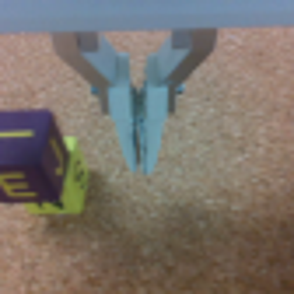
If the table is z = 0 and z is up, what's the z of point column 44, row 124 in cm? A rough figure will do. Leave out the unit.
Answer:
7
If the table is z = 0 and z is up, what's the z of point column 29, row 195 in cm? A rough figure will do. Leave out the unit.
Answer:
4
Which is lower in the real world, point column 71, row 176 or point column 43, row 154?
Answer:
point column 71, row 176
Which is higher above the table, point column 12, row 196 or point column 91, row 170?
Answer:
point column 12, row 196
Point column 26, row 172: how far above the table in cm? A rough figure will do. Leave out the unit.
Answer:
6
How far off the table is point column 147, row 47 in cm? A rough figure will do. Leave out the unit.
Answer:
0
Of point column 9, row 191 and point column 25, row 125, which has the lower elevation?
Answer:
point column 9, row 191
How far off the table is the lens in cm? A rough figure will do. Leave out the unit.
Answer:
21
